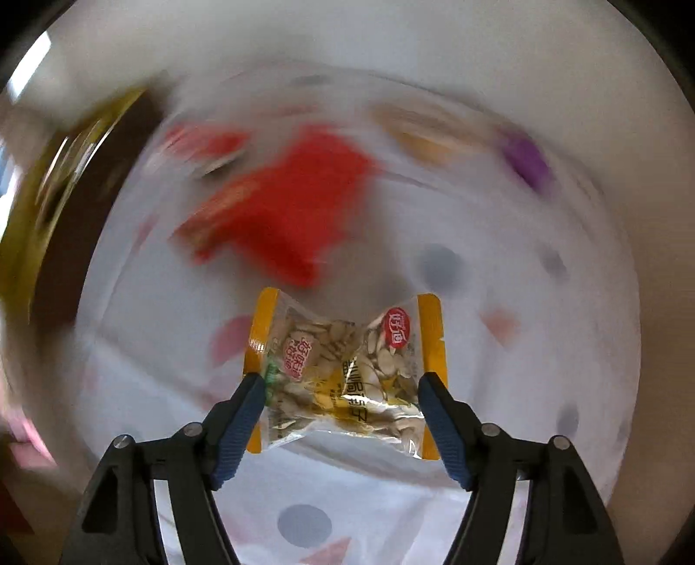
Prompt: Depth estimate for pixel (x=302, y=449), please.
Response: 12 cm

Prompt: i need the depth for pixel (x=154, y=398)
Response: 13 cm

Prompt: From where the camera sits, does pixel (x=134, y=416) lie nearer than pixel (x=474, y=453)?
Response: no

Prompt: the depth at pixel (x=495, y=443)?
Response: 6 cm

Prompt: What's the distance to pixel (x=522, y=386) from the camera position?
Response: 13 cm

Prompt: In this image, is pixel (x=332, y=274) over 10 cm away from the camera?
Response: yes

Prompt: Find the real distance, not the image one, between pixel (x=134, y=416) and pixel (x=302, y=449).
Response: 12 cm

